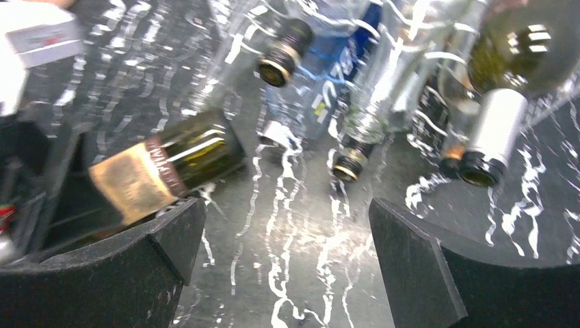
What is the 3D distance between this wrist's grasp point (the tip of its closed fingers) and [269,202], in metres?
0.200

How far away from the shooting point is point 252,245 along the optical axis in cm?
32.9

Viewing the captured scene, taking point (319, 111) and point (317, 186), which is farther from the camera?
point (317, 186)

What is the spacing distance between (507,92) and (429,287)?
7.67 inches

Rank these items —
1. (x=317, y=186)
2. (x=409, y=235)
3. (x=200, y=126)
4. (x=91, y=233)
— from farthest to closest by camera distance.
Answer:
(x=317, y=186)
(x=200, y=126)
(x=91, y=233)
(x=409, y=235)

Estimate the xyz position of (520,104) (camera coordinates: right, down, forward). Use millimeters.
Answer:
(165, -45, 210)

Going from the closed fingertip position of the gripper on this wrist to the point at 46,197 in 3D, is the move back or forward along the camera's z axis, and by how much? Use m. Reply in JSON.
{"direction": "forward", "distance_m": 0.044}

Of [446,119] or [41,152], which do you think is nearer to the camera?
[41,152]

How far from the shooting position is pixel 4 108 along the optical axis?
182 mm

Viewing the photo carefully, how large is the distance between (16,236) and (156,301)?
176 millimetres

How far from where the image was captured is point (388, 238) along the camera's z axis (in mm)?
120

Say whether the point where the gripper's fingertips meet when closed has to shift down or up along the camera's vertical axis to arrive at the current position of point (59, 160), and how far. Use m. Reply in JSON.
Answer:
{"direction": "up", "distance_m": 0.024}

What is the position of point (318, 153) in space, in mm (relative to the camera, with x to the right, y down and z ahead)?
(34, -17, 367)

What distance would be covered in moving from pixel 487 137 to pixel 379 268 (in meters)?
0.176

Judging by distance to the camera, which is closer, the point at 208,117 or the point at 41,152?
the point at 41,152

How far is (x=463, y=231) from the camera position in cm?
32.7

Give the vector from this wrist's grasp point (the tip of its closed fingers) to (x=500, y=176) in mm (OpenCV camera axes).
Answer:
(143, -13, 48)

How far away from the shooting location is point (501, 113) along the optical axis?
0.210 meters

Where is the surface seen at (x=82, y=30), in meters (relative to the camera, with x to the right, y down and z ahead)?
(-0.322, -0.211, 0.453)

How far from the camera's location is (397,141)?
0.370 meters

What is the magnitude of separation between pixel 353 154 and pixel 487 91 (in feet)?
0.412

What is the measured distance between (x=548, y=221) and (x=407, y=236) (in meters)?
0.340

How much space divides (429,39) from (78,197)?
0.304 m

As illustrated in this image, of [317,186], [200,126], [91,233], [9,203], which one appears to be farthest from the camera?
[317,186]

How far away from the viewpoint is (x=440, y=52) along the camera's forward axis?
26.1 cm

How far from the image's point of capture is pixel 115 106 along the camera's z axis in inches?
15.75

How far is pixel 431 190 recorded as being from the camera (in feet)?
1.134
